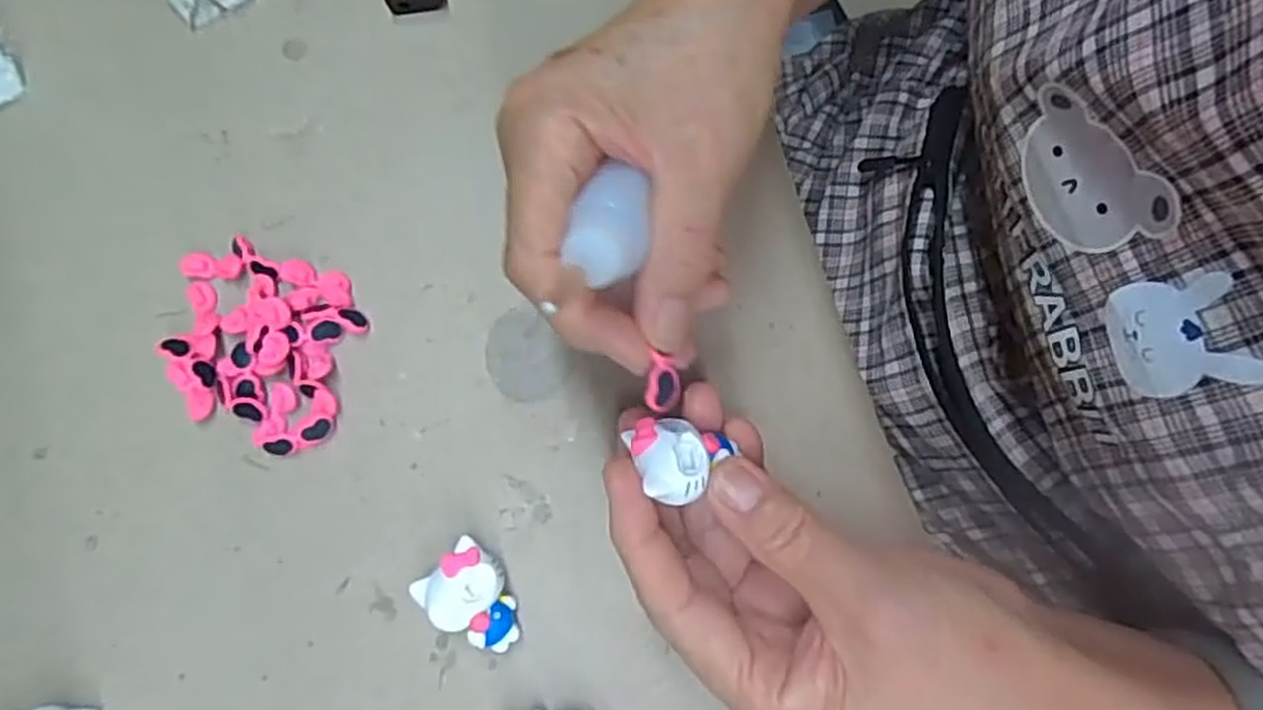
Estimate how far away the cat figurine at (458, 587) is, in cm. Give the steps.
Opposite edges: (440, 560), (517, 642)
Real span: about 3.7 cm
Span in pixels = sqrt((517 - 440)^2 + (642 - 560)^2) = 112 px
Focal length: about 790 px
Depth = focal length * real span / span in pixels = 790 * 3.7 / 112 = 26.1 cm
